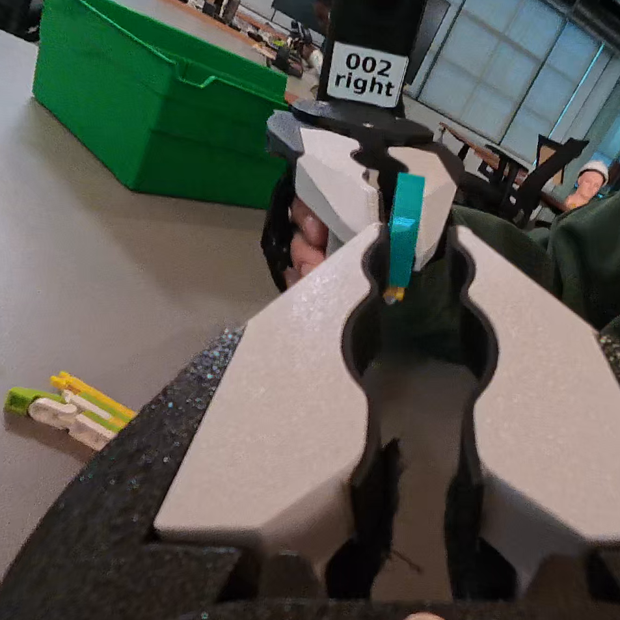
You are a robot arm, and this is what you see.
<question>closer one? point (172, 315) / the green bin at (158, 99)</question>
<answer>Point (172, 315).</answer>
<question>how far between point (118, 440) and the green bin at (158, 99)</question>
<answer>35.4 cm.</answer>
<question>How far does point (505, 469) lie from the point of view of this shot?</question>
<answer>6.8 cm.</answer>
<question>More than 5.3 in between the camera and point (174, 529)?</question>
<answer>No.</answer>
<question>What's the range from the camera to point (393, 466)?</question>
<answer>26.2 cm.</answer>
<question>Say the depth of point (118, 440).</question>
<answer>8.3 cm.</answer>
